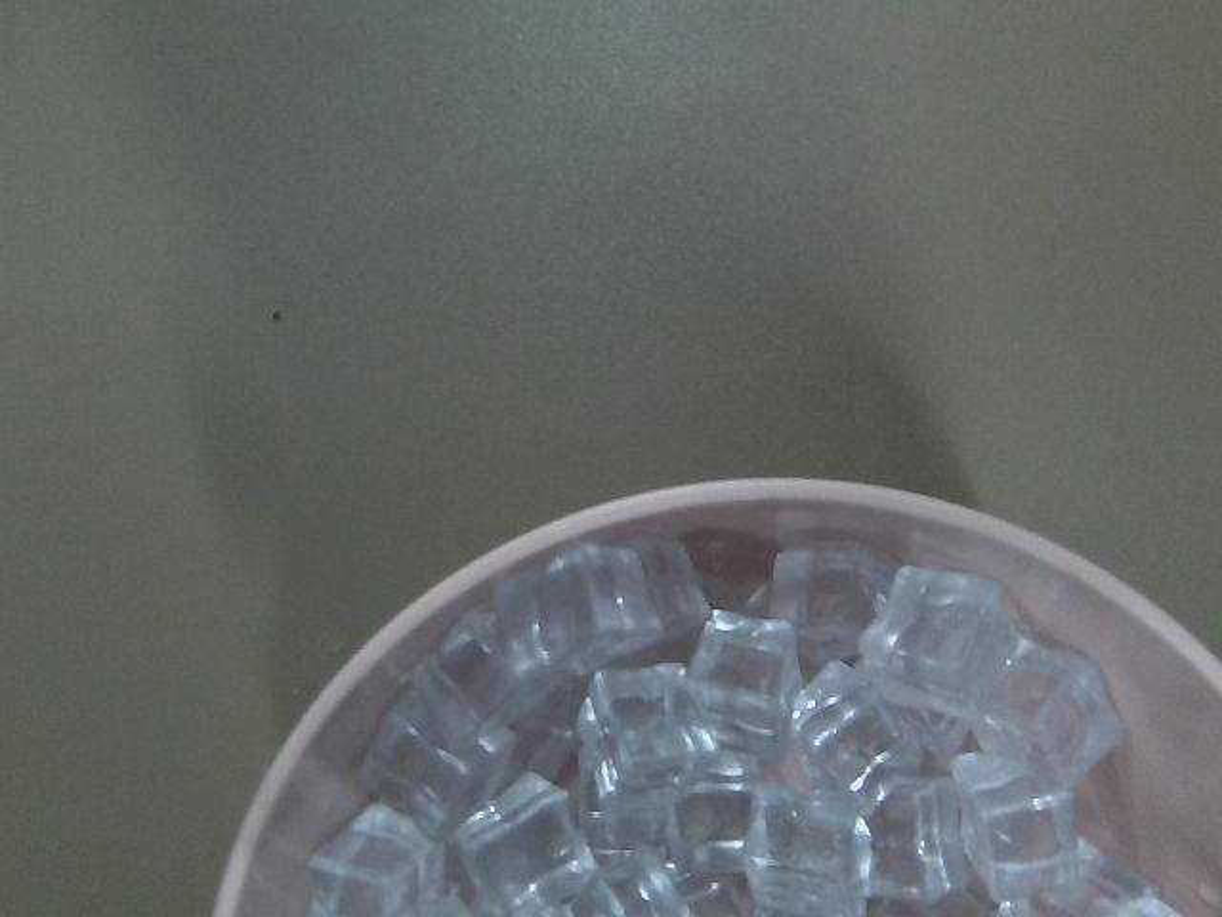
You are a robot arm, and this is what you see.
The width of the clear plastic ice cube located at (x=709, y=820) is 1.7 cm.
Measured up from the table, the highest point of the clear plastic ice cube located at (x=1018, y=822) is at 6.1 cm.
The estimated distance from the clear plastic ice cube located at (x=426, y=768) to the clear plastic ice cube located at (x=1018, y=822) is 12.5 cm.
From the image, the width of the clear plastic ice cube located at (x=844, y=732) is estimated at 2.3 cm.
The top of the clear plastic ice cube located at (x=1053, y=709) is 6.6 cm above the table.
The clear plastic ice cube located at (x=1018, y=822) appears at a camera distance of 18.6 cm.
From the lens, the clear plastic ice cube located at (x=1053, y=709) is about 18.0 cm away.
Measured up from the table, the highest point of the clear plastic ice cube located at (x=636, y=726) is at 5.7 cm.
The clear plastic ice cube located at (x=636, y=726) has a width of 2.5 cm.
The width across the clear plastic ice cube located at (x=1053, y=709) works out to 2.8 cm.
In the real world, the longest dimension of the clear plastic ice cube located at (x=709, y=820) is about 2.7 cm.
